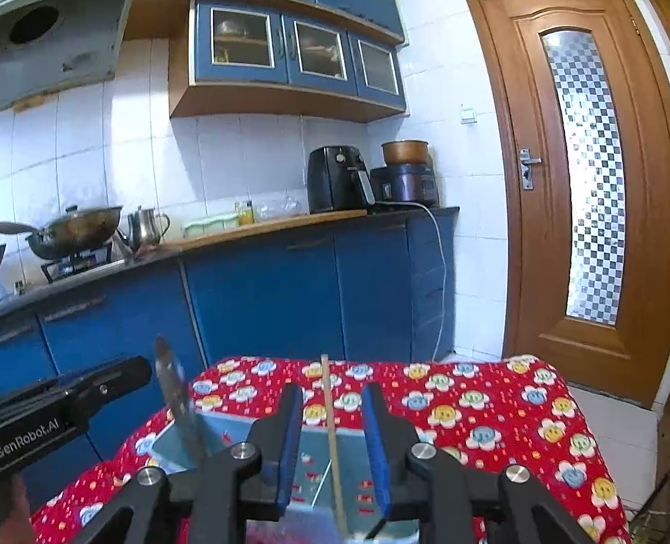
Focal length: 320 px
### Compared with the point at [332, 101], is the point at [465, 304] closer to the camera? Write 1 for yes and 0 for no.
0

### Give me the range from the camera to the point at [270, 110].
1.28 meters

### which of the point at [164, 240] and the point at [103, 225] does the camera see from farther away
the point at [164, 240]

### Please determine whether the point at [456, 299] is closer to the camera than the point at [406, 356]. Write 1 for yes and 0 for no.
0

### how far away is the point at [406, 356] from the point at [456, 299]
0.46 meters

